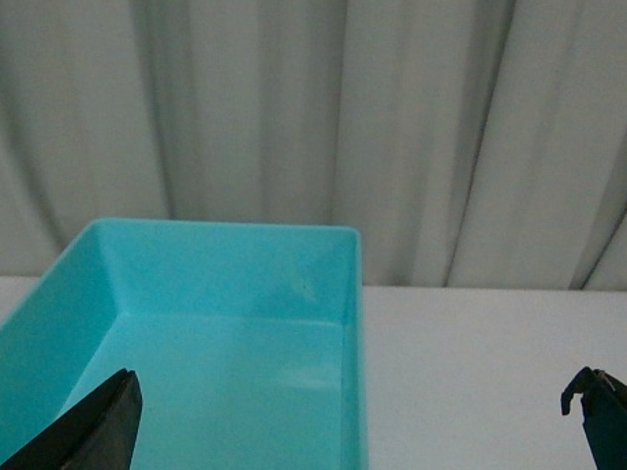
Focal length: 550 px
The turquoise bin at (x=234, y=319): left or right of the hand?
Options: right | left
left

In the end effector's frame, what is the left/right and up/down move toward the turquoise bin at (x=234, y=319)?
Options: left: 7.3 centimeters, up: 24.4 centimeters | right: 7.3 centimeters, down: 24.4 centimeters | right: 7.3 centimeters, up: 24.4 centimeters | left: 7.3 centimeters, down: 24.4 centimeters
left: 7.3 centimeters, down: 24.4 centimeters

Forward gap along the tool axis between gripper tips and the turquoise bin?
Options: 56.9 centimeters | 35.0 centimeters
35.0 centimeters

